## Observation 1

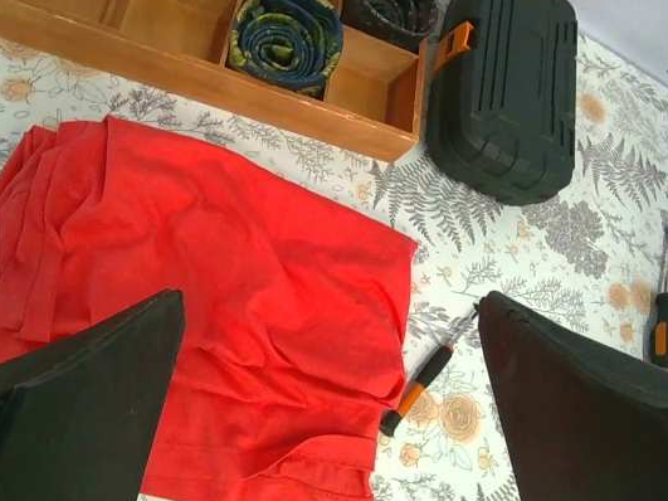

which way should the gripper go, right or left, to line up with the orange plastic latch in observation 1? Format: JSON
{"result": "right"}

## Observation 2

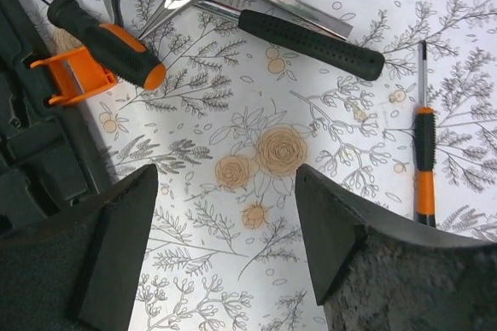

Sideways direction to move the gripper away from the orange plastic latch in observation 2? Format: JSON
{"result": "right"}

